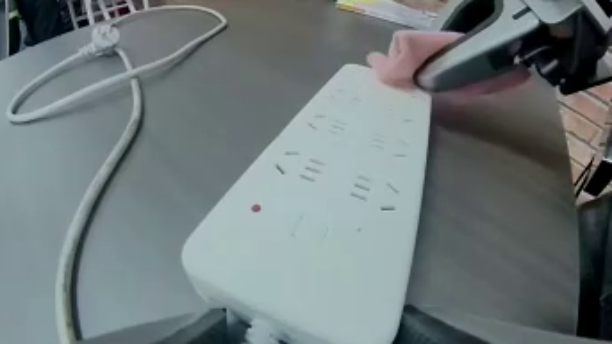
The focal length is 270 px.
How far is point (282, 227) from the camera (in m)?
0.109
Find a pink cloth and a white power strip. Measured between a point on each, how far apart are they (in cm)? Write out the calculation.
Pink cloth: at (404, 52), depth: about 18.9 cm
White power strip: at (323, 198), depth: about 11.9 cm
Gap in the image plane: about 12.4 cm
Depth gap = 18.9 - 11.9 = 7.0 cm
Total distance = sqrt(gap in the image plane^2 + depth gap^2) = sqrt(12.4^2 + 7.0^2) = 14.2 cm
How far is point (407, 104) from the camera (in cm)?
19.3
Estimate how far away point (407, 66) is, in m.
0.200
